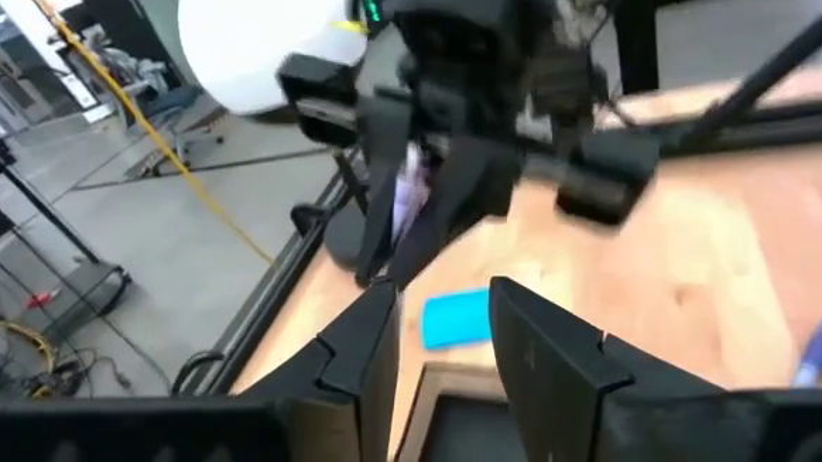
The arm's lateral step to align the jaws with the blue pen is 30.2cm right.
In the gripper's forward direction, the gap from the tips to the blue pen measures 18.4cm.
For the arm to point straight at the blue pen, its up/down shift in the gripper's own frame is 15.9cm down.
